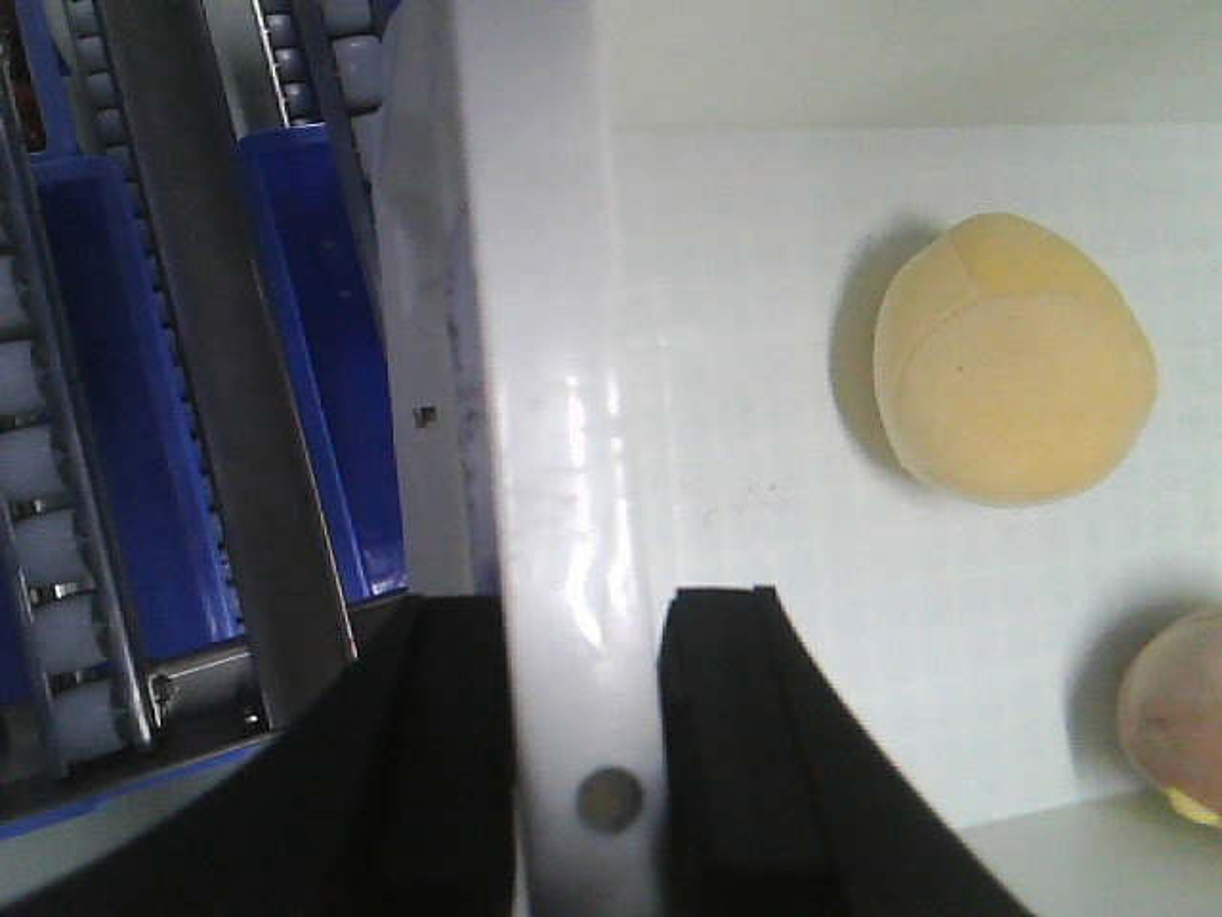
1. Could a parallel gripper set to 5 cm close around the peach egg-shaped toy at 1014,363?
No.
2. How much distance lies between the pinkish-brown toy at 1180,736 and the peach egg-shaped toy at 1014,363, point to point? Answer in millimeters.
136 mm.
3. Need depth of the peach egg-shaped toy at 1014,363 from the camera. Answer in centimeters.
29.5 cm.
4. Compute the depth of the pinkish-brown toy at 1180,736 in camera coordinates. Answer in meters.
0.309 m.
